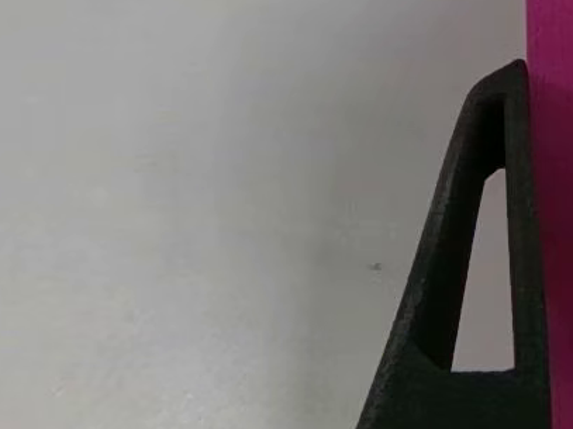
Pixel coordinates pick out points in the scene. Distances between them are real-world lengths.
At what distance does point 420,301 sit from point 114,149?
0.078m

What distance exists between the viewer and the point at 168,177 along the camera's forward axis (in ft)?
0.510

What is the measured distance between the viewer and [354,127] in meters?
0.147

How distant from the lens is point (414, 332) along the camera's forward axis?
90 millimetres

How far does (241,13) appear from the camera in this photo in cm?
15.2

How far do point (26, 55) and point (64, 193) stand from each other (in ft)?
0.077

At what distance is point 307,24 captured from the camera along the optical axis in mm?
149

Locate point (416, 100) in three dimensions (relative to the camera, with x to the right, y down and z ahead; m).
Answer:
(0.020, -0.018, 0.144)

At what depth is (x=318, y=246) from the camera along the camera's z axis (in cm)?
14.9

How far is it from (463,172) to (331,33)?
0.048 m

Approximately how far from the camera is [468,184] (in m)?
0.109

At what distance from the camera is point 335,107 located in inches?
5.82

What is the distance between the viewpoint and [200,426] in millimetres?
155

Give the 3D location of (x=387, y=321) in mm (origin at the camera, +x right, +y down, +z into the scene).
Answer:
(16, 17, 146)

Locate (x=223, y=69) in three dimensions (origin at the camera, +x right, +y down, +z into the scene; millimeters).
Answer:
(-10, -23, 153)

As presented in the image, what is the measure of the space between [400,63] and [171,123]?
0.038m

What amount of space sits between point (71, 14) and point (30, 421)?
6.5 cm
